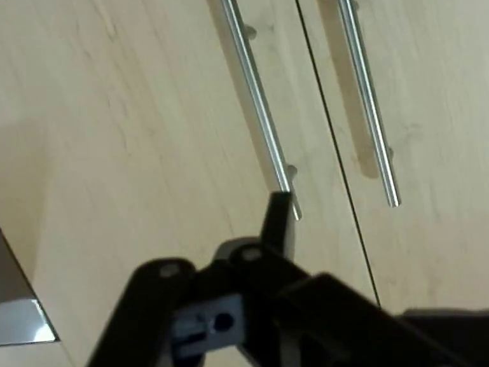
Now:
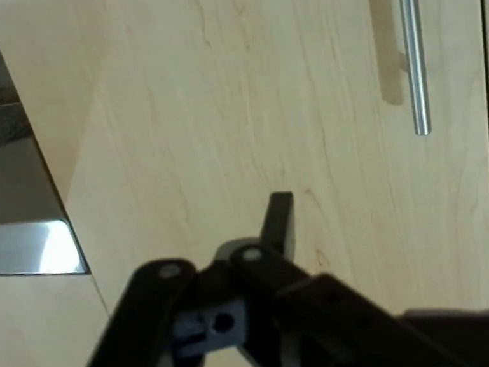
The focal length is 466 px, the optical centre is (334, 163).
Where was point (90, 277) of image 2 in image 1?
[60, 344]
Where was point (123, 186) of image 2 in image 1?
[77, 268]
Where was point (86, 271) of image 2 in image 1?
[55, 339]
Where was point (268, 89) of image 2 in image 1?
[181, 188]
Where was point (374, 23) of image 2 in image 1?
[252, 137]
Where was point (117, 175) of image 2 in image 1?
[72, 260]
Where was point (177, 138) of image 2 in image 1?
[116, 228]
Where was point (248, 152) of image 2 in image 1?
[173, 236]
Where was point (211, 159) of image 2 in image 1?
[145, 243]
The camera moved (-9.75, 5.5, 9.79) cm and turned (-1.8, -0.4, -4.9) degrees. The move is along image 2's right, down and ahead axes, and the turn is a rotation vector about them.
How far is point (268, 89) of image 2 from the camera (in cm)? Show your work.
In image 1: (181, 188)
Lens distortion: small
With the camera's turn undone = (181, 188) rotated by (1.8, 0.4, 4.9) degrees = (184, 160)
Shift in x = 184 - 268 = -84 px
Pixels from centre = 184 - 334 = -150 px
Depth = (focal length × move right - pixels from centre × move ahead) / shift = (466 × (-9.75) - (-150) × 9.79) / (-84) = (-4543.5 - (-1468.5)) / (-84) = -3075 / (-84) = 36.6 cm
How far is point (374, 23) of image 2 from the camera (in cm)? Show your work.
In image 1: (252, 137)
Lens distortion: small
With the camera's turn undone = (252, 137) rotated by (1.8, 0.4, 4.9) degrees = (258, 116)
Shift in x = 258 - 374 = -116 px
Pixels from centre = 258 - 334 = -76 px
Depth = (focal length × move right - pixels from centre × move ahead) / shift = (466 × (-9.75) - (-76) × 9.79) / (-116) = (-4543.5 - (-744.04)) / (-116) = -3799.46 / (-116) = 32.8 cm
